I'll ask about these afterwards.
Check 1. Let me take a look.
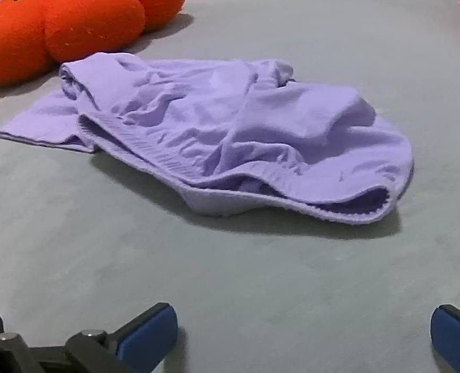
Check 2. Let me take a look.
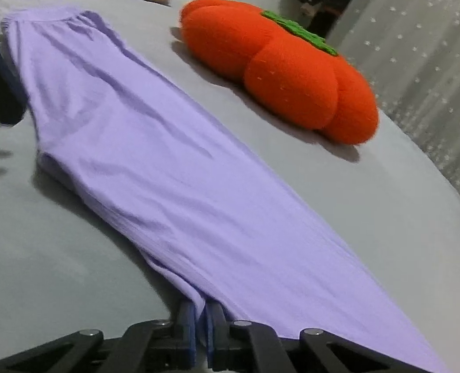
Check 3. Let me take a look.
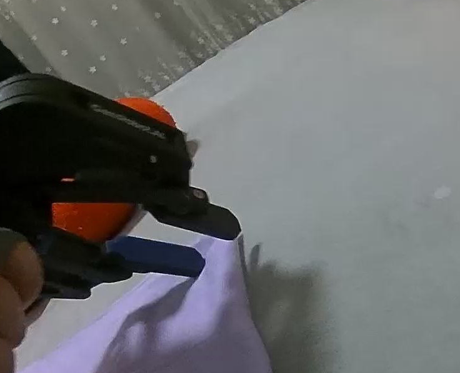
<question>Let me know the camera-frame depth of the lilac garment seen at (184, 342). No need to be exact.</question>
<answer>It's about 209 mm away.</answer>
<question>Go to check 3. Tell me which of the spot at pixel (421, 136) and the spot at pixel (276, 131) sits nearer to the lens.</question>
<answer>The spot at pixel (421, 136) sits closer.</answer>
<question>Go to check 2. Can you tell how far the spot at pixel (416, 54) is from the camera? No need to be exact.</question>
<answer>1904 mm or so.</answer>
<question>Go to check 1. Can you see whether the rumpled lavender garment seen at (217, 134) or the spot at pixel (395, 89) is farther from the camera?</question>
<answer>The spot at pixel (395, 89) is further away.</answer>
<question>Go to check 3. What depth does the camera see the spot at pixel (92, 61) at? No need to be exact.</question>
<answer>It's 2426 mm away.</answer>
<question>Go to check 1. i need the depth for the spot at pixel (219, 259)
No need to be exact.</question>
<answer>About 195 mm from the camera.</answer>
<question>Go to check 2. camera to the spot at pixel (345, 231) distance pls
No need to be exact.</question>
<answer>I'd say 298 mm.</answer>
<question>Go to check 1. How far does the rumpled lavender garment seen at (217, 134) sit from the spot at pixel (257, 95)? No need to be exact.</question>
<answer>That's roughly 35 mm.</answer>
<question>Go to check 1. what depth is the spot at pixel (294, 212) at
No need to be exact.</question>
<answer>Roughly 214 mm.</answer>
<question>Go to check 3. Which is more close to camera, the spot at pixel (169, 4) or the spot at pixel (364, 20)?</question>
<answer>the spot at pixel (364, 20)</answer>
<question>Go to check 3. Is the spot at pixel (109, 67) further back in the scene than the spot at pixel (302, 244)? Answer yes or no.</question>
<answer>Yes</answer>
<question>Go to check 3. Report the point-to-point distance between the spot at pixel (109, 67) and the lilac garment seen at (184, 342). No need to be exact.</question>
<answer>2424 mm or so.</answer>
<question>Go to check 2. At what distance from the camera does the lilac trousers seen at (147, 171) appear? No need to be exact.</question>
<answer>It's about 206 mm away.</answer>
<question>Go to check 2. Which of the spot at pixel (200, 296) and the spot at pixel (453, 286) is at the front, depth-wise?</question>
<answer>Looks like the spot at pixel (200, 296).</answer>
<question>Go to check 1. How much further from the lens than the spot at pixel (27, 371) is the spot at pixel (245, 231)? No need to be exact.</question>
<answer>Just about 141 mm.</answer>
